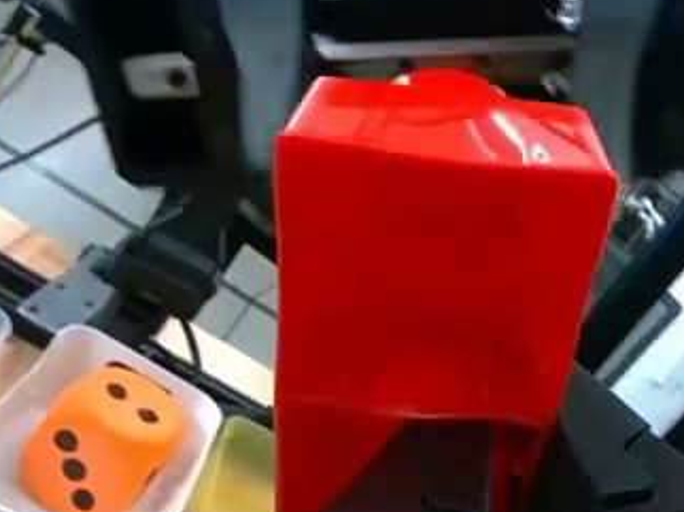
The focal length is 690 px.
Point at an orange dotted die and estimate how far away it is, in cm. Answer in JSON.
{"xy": [107, 438], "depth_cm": 45.9}
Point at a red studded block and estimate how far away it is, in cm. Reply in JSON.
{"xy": [447, 183], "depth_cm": 6.2}
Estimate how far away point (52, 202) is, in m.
2.65
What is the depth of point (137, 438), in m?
0.47
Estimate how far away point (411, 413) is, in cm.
7.3
